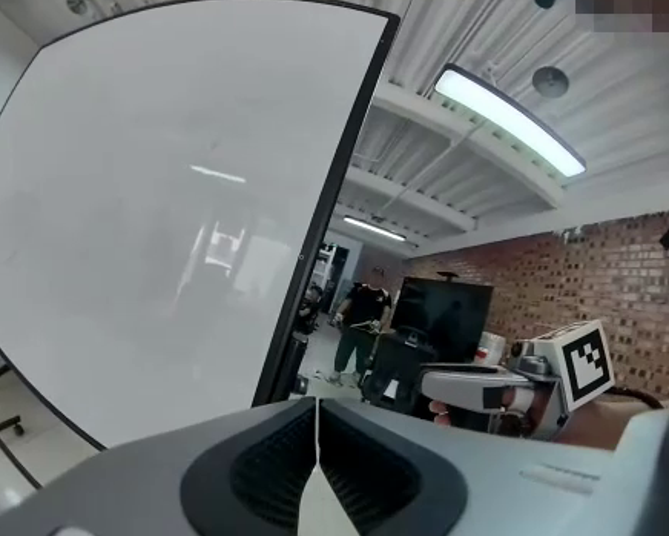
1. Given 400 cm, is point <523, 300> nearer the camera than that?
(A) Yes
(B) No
(A)
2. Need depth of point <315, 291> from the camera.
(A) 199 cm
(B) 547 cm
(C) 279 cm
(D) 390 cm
(D)
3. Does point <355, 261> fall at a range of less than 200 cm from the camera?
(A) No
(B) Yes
(A)
